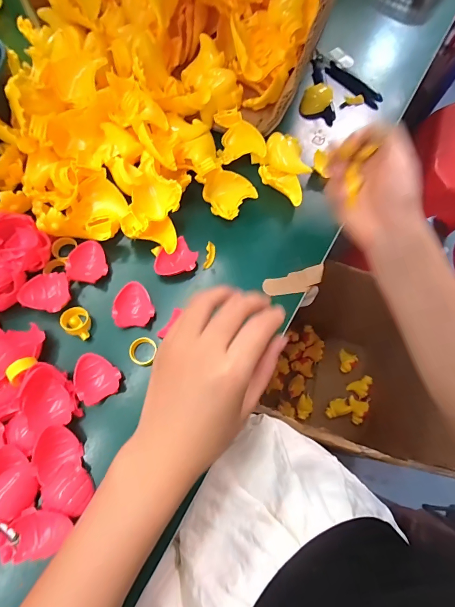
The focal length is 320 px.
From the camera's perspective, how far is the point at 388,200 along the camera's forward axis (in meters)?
0.275

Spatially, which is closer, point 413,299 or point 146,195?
point 413,299

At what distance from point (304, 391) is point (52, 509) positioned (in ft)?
2.738

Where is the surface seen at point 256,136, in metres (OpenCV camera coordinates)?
(0.034, -0.192, 0.369)

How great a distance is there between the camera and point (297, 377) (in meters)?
1.008

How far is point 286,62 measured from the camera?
36.5 centimetres

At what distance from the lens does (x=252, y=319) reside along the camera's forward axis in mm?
207

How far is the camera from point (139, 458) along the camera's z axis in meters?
0.196

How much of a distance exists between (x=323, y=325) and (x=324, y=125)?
71.8 cm

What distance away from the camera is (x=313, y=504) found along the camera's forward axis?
1.174 feet

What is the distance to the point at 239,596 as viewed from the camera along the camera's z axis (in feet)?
1.004

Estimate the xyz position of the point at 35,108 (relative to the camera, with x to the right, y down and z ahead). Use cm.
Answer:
(-19.9, -20.3, 33.5)

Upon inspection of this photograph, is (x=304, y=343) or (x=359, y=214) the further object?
(x=304, y=343)

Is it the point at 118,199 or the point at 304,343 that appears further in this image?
the point at 304,343

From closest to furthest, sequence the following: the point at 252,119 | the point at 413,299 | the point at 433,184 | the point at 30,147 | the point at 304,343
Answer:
the point at 413,299 < the point at 30,147 < the point at 252,119 < the point at 433,184 < the point at 304,343

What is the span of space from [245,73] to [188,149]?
10.8cm

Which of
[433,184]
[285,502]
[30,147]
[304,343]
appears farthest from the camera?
[304,343]

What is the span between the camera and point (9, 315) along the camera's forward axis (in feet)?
1.052

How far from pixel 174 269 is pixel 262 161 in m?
0.172

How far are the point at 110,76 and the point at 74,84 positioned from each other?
0.048 m

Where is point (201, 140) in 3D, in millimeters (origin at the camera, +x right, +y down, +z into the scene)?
(-30, -187, 370)

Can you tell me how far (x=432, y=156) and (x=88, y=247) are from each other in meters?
0.818

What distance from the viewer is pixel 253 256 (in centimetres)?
37.6
